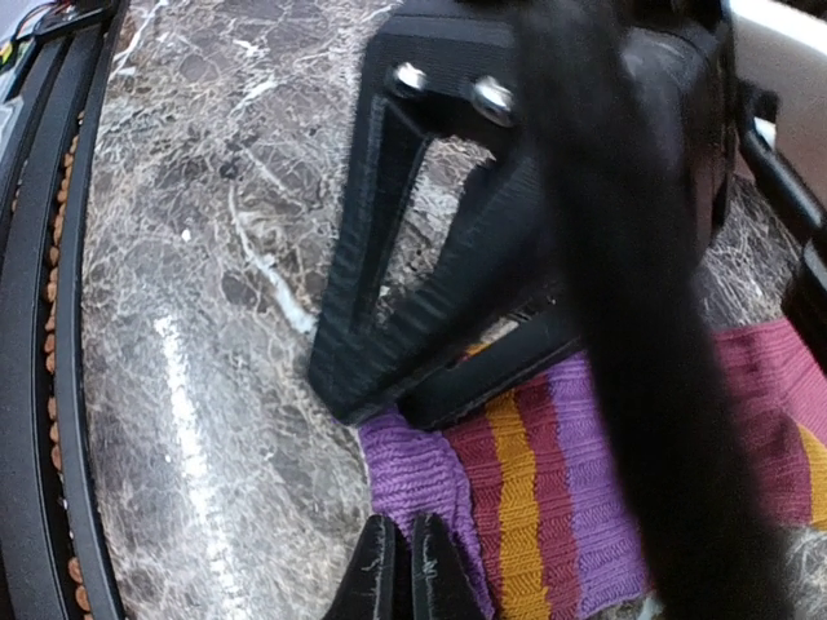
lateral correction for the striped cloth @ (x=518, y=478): right
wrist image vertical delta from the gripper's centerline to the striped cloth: up 0.6cm
